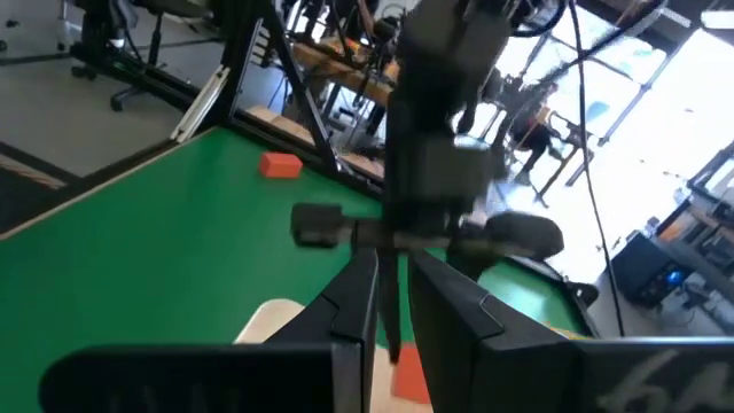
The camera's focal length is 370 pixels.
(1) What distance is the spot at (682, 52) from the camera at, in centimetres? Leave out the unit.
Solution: 348.6
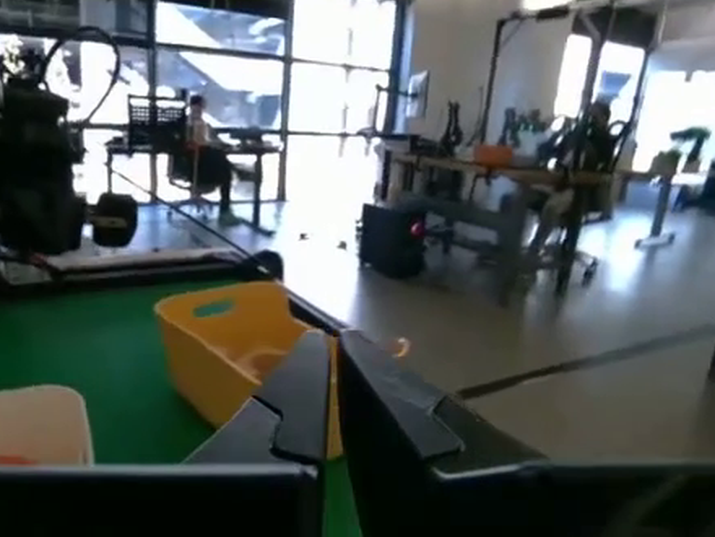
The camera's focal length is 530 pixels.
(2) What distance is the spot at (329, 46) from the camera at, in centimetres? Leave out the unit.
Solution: 465.5
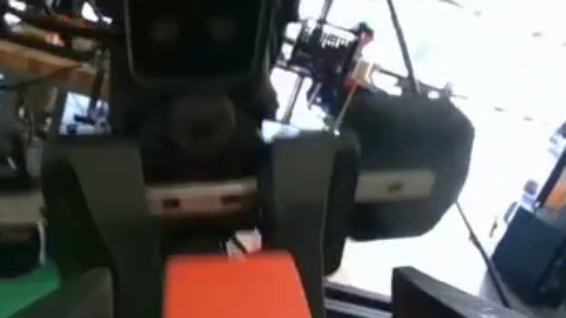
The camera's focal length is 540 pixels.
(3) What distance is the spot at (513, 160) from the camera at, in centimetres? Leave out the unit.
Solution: 435.3
